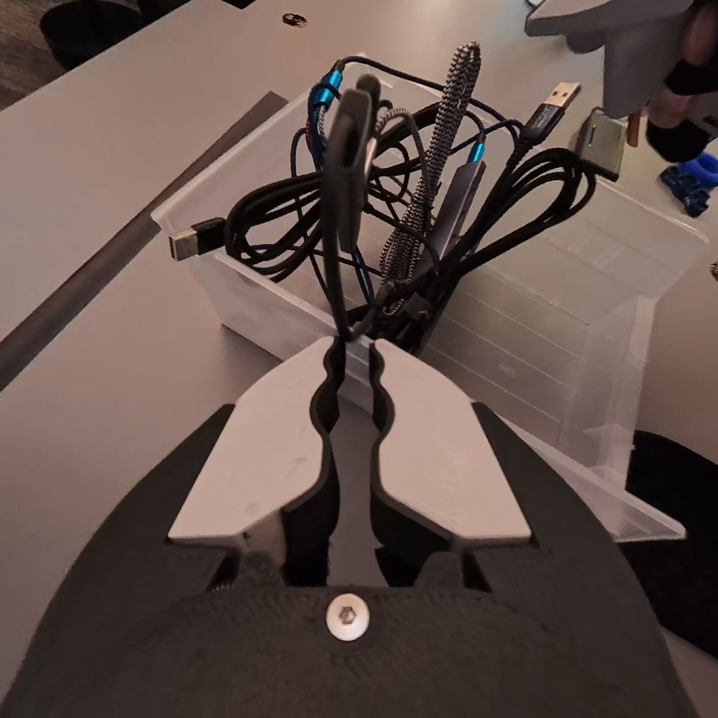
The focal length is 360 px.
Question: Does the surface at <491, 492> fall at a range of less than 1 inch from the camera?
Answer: no

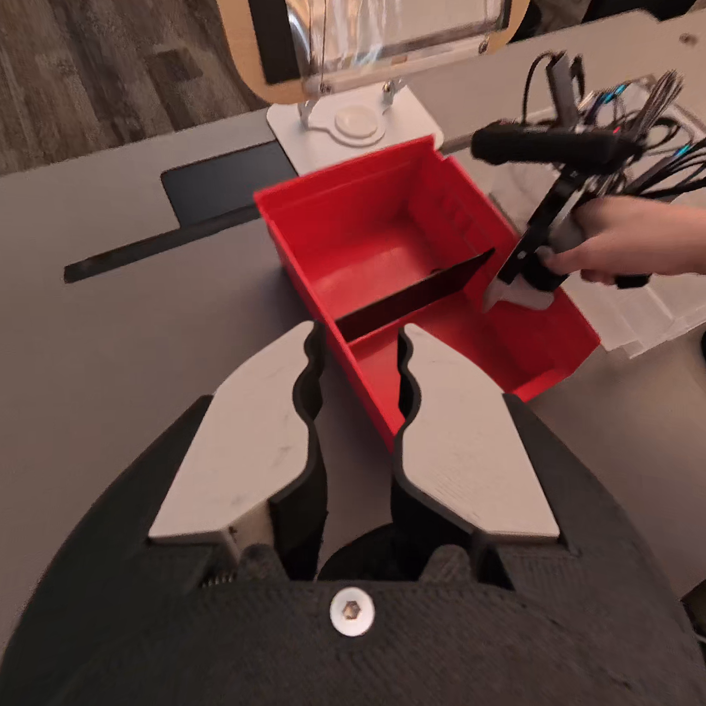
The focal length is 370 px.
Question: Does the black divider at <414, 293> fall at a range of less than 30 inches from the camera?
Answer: yes

